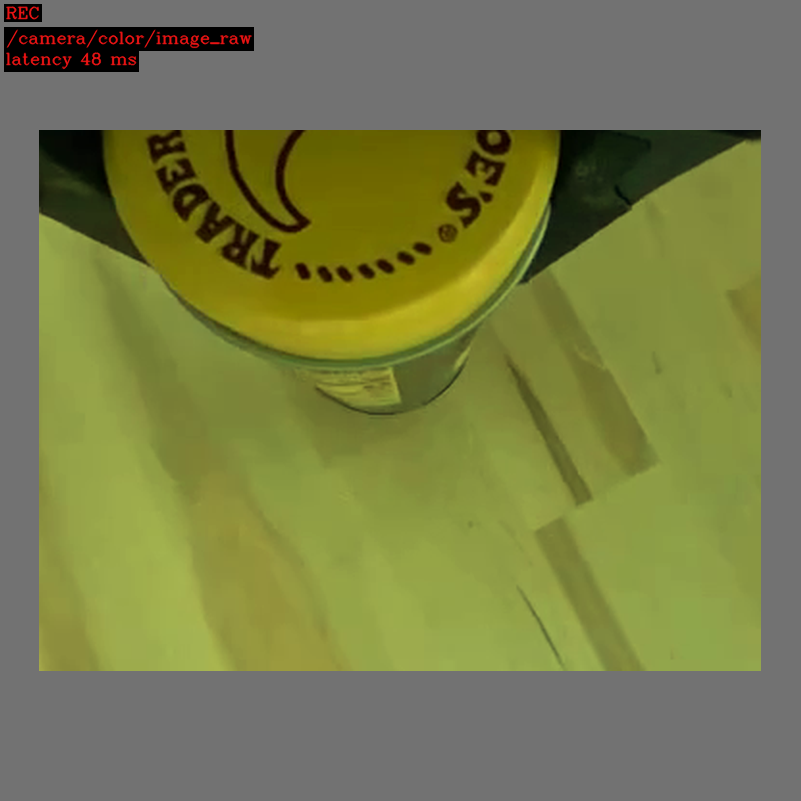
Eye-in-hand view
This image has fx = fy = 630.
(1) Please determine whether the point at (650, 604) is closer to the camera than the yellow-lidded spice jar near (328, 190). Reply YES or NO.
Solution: NO.
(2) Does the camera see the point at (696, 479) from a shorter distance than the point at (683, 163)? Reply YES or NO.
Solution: NO.
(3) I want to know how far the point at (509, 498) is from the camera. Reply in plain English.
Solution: The range from the camera to the point at (509, 498) is 17.7 centimeters.
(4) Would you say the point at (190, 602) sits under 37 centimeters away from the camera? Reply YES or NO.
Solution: YES.
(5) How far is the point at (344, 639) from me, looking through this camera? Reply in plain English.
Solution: The point at (344, 639) is at a depth of 17.3 centimeters.
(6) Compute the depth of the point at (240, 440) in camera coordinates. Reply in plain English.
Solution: The range from the camera to the point at (240, 440) is 17.9 centimeters.
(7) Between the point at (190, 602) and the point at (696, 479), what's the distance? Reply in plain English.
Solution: Measured in 3D, the distance from the point at (190, 602) to the point at (696, 479) is 14.6 centimeters.
